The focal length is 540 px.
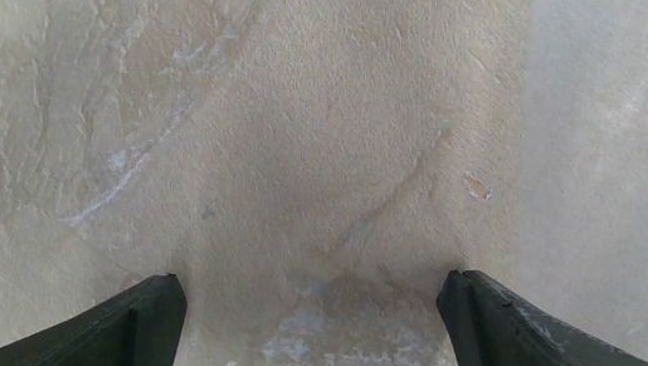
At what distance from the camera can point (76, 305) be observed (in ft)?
0.503

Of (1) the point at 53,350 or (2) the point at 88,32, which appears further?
(2) the point at 88,32

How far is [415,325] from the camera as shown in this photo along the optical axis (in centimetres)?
15.2

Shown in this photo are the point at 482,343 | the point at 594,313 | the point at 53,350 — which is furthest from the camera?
the point at 594,313

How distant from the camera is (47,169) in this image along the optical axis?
0.145m

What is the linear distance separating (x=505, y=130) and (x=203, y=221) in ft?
0.276

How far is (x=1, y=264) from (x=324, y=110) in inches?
3.88

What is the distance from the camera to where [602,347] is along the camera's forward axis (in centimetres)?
8.9

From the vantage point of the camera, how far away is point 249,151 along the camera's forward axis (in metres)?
0.143

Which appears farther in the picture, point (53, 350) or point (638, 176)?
point (638, 176)

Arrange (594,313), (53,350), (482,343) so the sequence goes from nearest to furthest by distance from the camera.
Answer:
(53,350) < (482,343) < (594,313)

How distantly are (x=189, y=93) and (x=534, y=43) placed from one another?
0.089 m

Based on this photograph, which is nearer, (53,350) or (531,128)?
(53,350)

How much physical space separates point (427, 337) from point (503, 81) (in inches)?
2.92

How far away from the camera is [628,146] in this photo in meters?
0.141

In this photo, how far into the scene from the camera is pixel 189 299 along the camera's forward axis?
152 millimetres

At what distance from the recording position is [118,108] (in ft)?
0.465

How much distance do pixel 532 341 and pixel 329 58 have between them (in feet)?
0.270

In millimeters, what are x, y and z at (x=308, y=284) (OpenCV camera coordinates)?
(-4, 28, 150)

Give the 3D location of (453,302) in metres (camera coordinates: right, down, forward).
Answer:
(0.035, 0.032, 0.144)

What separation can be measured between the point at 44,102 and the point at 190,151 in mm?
39

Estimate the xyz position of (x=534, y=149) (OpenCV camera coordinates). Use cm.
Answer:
(5.6, -0.9, 14.1)

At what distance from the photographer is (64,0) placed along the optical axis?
13.7 cm
